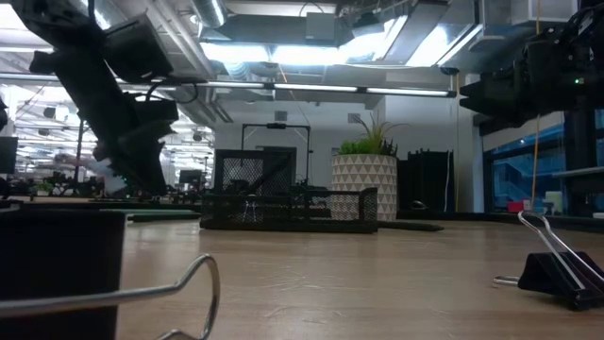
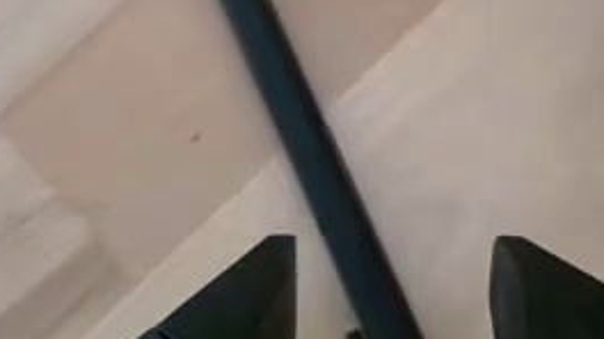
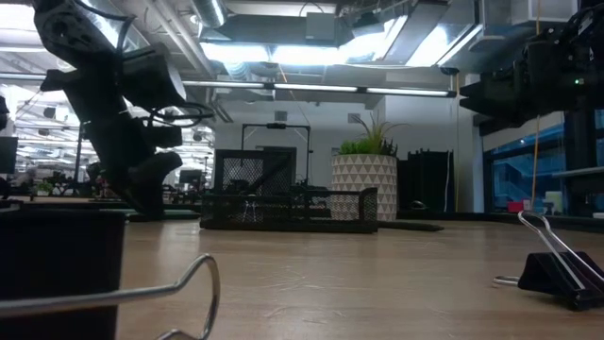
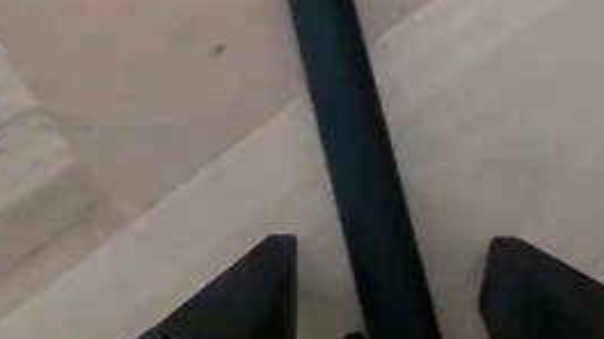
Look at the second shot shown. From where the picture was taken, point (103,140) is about 0.16 m away.
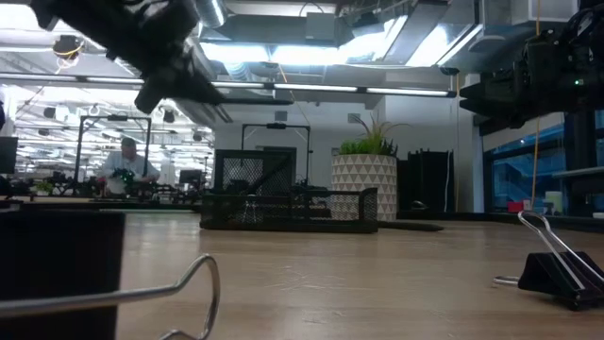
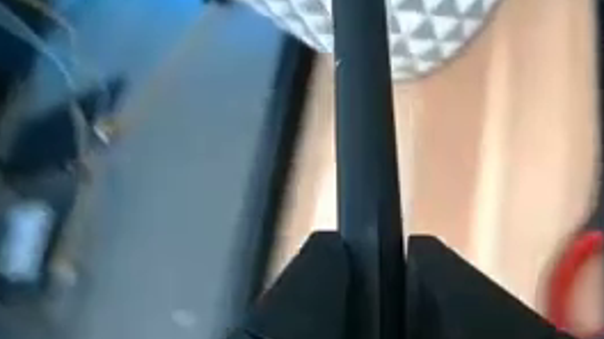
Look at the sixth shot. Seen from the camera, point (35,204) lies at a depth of 3.42 m.
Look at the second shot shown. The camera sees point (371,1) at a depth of 0.16 m.
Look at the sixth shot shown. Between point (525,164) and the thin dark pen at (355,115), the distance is 0.23 m.
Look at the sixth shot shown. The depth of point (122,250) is 2.66 m.
